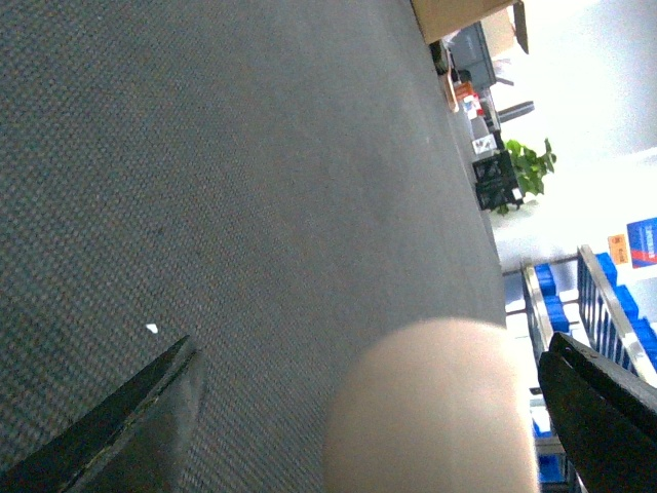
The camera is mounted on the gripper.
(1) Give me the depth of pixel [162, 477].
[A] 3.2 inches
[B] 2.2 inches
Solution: A
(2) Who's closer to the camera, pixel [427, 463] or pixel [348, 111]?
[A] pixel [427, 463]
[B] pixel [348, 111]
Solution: A
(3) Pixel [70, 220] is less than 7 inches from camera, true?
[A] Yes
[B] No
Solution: A
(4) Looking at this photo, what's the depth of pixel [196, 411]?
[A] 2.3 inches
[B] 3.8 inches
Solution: B
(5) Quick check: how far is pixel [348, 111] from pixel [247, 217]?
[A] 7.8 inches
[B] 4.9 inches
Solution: A
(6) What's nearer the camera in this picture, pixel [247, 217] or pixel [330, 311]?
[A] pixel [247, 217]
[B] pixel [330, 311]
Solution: A
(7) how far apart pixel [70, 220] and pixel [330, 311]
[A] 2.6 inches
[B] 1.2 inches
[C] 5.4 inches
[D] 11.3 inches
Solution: C
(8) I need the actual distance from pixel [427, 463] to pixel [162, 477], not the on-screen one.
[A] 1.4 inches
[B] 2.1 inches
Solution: B
